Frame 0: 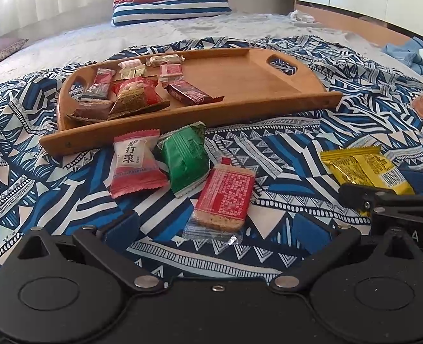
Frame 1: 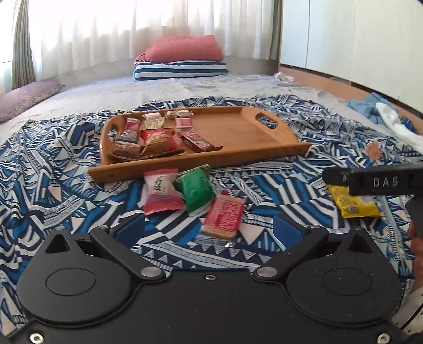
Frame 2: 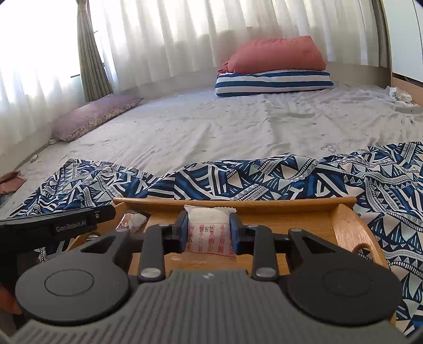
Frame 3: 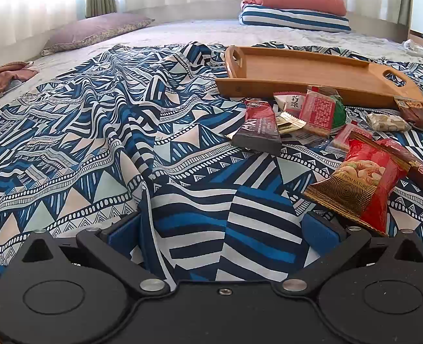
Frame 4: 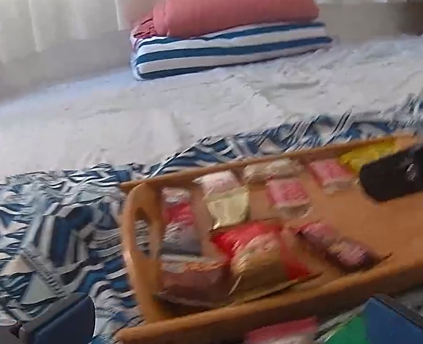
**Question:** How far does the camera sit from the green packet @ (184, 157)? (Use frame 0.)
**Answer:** 189 mm

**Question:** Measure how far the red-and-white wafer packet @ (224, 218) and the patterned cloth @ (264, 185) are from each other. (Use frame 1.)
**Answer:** 93 mm

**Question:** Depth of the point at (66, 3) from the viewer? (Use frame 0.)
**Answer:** 1023 mm

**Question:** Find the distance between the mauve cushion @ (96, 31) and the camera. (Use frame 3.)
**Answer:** 1058 mm

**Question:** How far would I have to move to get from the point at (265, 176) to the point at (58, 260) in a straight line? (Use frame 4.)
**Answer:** 241 mm

